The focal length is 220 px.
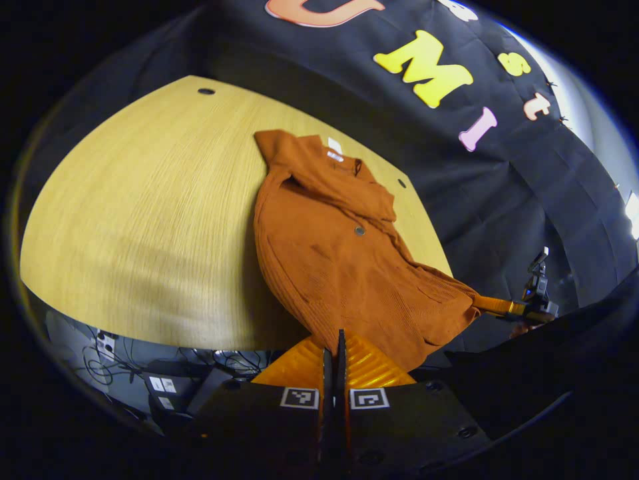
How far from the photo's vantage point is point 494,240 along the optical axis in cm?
98.2

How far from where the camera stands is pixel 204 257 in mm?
230

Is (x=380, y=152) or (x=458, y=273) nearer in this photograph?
(x=380, y=152)

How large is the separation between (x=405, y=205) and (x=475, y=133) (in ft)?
1.915

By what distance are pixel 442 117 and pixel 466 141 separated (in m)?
0.226

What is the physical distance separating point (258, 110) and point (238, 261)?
49.7 centimetres

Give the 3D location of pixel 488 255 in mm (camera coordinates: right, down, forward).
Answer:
(1098, 110, 1069)

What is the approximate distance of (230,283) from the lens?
235 millimetres

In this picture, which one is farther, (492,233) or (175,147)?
(492,233)

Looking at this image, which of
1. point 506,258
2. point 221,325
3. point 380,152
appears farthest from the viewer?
point 506,258

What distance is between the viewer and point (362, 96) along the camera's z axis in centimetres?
56.1

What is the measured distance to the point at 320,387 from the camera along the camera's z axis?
7.5cm

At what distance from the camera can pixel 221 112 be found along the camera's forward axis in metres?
0.382

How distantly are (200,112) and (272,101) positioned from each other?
0.307m

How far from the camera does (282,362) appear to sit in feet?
0.320

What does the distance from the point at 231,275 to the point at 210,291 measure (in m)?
0.037

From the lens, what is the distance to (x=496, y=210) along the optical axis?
34.27 inches

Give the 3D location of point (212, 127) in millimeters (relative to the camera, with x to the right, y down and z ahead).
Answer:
(-229, -262, 342)

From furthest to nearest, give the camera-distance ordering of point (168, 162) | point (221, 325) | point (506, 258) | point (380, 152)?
point (506, 258) > point (380, 152) > point (168, 162) > point (221, 325)

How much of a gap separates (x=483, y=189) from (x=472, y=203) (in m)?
0.128

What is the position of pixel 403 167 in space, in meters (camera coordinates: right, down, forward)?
(0.407, -0.413, 0.934)

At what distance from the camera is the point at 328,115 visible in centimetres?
65.0

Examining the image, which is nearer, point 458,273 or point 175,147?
point 175,147
